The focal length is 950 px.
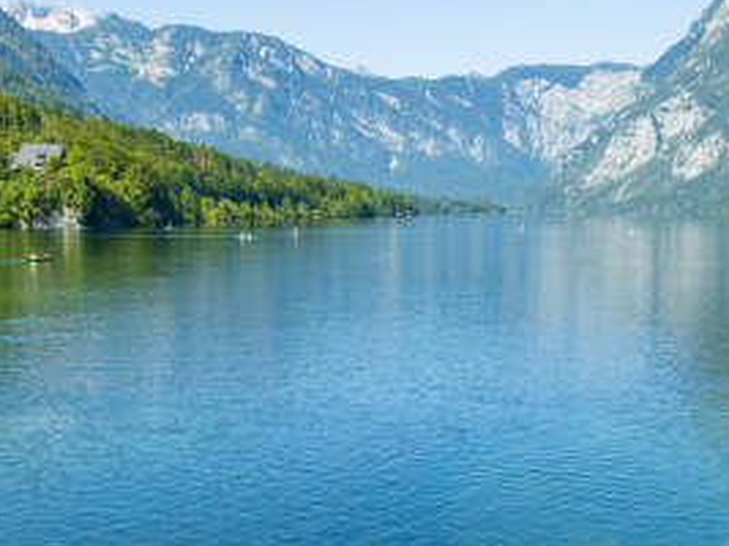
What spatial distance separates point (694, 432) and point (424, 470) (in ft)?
48.5

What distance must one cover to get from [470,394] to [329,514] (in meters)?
22.4

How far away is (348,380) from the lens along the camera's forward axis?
201 ft

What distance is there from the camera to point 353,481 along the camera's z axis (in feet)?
129

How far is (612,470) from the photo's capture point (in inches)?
1574

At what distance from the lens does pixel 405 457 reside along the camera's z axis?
42.9 meters

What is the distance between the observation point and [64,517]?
36.0 m

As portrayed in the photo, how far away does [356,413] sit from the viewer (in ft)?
170

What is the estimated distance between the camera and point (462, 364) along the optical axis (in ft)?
219

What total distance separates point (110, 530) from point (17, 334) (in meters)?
49.2

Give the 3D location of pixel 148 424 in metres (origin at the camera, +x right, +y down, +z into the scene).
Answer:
(-10.68, 7.68, 49.96)

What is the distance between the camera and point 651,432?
1818 inches

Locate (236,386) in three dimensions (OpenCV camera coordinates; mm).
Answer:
(-7604, 6947, 59596)

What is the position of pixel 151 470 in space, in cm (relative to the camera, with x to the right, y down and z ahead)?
(-881, 838, 4174)

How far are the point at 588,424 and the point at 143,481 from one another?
2204 centimetres

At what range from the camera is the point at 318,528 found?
3399cm

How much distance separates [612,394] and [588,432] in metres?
9.44

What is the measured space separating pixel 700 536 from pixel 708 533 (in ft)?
1.47
